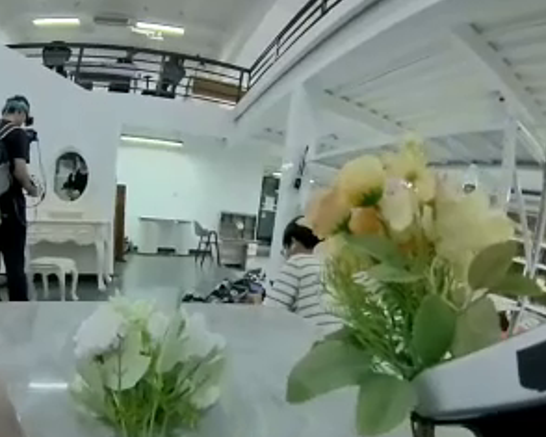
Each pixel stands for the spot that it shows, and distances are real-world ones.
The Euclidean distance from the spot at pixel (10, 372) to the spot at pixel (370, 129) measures 4.35 meters.
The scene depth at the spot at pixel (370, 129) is 3.97 meters.
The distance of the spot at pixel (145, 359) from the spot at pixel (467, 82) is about 3.39 meters.
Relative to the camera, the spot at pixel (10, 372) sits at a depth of 0.22 meters.
